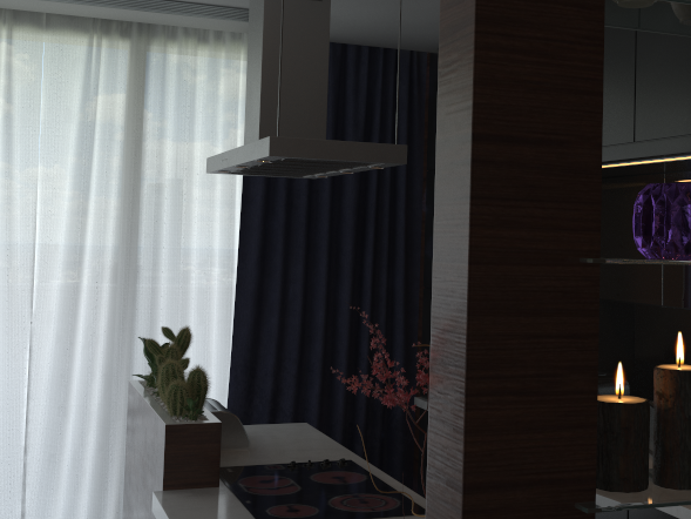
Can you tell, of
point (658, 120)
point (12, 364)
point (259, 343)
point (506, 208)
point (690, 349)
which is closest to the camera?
point (506, 208)

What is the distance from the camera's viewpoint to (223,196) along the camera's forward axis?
5.16 metres

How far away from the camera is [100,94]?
5001mm

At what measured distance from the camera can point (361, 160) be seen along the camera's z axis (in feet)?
10.5

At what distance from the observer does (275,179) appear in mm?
5203

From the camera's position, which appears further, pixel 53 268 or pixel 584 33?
pixel 53 268

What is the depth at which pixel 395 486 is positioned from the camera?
11.3 ft

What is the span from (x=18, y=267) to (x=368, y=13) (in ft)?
6.50

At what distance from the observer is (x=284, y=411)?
206 inches

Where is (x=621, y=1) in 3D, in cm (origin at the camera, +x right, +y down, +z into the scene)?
(34, -32, 125)

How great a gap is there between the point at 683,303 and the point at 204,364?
7.62 feet

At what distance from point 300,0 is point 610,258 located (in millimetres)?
2719

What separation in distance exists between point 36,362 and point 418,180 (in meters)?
2.05

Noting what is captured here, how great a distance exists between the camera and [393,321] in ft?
17.8

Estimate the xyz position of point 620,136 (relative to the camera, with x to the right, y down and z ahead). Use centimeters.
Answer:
(98, -44, 361)

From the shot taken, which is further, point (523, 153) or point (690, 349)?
point (690, 349)

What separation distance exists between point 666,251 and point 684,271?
114 inches

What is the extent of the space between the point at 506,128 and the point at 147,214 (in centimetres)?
403

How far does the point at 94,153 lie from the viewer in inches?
197

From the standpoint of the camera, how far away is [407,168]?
5.43 m

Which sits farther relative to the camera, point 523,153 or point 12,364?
point 12,364

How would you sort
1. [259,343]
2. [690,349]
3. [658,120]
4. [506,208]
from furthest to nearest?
[259,343] → [658,120] → [690,349] → [506,208]

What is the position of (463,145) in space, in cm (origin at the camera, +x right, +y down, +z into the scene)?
(14, -13, 121)
